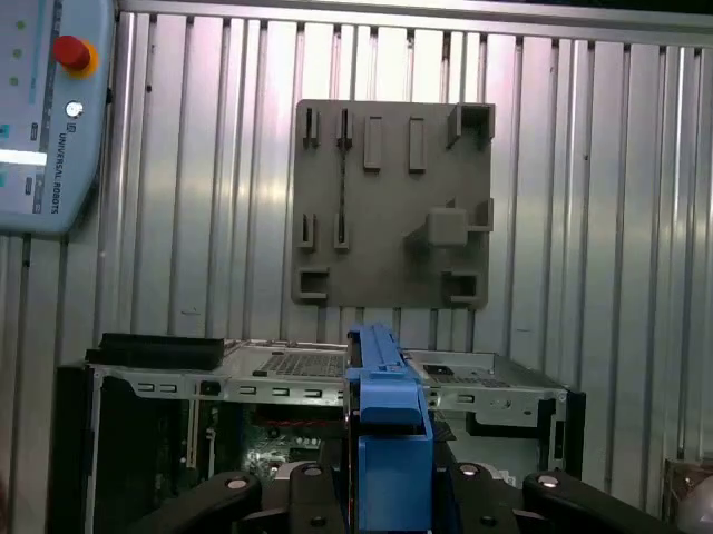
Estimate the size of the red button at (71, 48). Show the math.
True size ≈ 2.9 cm
Endpoints: (71, 37), (71, 70)
Apparent size = 70 - 37 = 33 px
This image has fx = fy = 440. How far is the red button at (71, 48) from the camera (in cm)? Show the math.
Depth = focal length · true size / apparent size = 440 · 2.9 / 33 = 38.7 cm
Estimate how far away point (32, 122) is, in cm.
43.8
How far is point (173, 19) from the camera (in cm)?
47.4
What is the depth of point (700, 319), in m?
0.480
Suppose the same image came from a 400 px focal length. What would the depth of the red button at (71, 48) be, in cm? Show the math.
Depth = focal length · true size / apparent size = 400 · 2.9 / 33 = 35.2 cm
